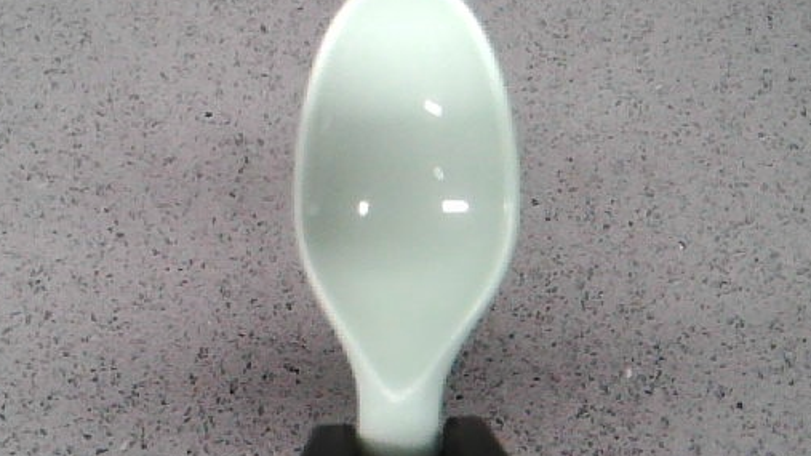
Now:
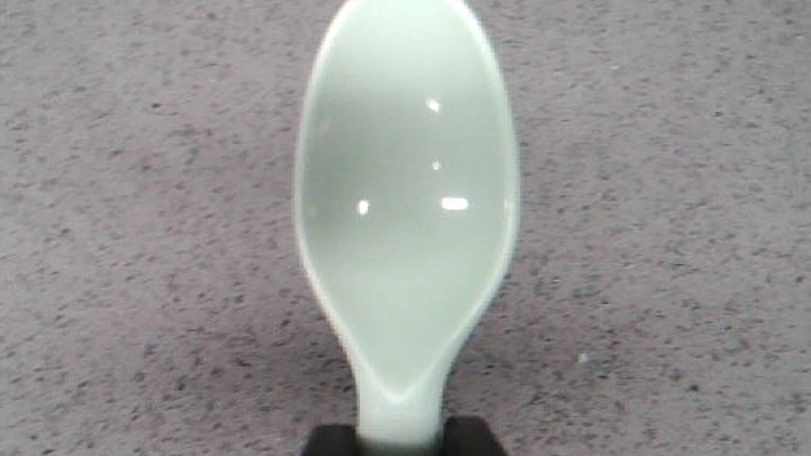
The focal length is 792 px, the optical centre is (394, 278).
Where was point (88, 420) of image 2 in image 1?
[141, 420]
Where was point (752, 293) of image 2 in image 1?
[795, 313]
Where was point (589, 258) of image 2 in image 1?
[634, 274]
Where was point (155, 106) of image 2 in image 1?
[210, 116]
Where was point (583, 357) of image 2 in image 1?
[628, 372]
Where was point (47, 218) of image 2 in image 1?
[103, 223]
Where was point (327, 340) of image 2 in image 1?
hidden
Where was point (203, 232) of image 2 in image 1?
[255, 240]
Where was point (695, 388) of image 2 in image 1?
[740, 405]
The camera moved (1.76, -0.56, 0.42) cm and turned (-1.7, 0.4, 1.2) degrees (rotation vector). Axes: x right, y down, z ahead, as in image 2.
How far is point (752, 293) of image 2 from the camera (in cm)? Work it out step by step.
In image 1: (795, 313)
Lens distortion: small
With the camera's turn undone = (795, 313) rotated by (1.7, -0.4, -1.2) degrees = (788, 281)
Disparity in x = 788 − 752 = 36 px
Pixels from centre = 788 − 394 = 394 px
Depth = (focal length × move right − pixels from centre × move ahead) / disparity = (792 × 1.76 − 394 × 0.42) / 36 = (1393.92 − 165.48) / 36 = 1228.44 / 36 = 34.1 cm
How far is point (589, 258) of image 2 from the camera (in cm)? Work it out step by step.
In image 1: (634, 274)
Lens distortion: small
With the camera's turn undone = (634, 274) rotated by (1.7, -0.4, -1.2) degrees = (628, 246)
Disparity in x = 628 − 589 = 39 px
Pixels from centre = 628 − 394 = 234 px
Depth = (focal length × move right − pixels from centre × move ahead) / disparity = (792 × 1.76 − 234 × 0.42) / 39 = (1393.92 − 98.28) / 39 = 1295.64 / 39 = 33.2 cm
